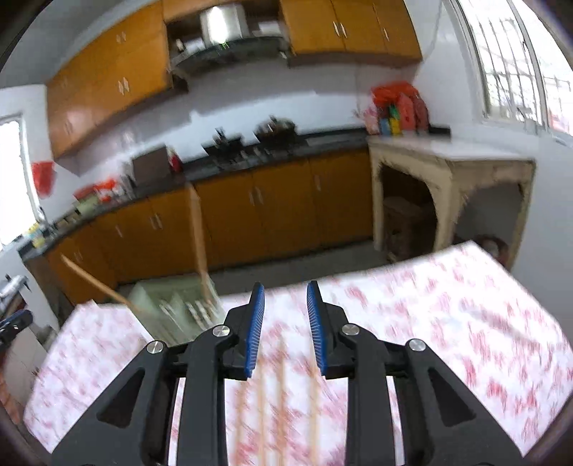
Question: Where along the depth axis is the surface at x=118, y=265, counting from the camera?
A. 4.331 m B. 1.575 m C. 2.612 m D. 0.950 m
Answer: B.

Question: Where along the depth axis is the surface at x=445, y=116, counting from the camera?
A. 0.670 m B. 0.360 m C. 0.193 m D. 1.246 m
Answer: D.

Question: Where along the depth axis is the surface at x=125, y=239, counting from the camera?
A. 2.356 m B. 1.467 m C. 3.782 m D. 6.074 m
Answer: B.

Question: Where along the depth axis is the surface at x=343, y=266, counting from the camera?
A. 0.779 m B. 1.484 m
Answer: B.

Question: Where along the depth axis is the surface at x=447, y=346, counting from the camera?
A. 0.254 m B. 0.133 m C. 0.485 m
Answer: A.

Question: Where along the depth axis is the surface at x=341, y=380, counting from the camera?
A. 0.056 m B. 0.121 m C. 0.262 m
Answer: C.

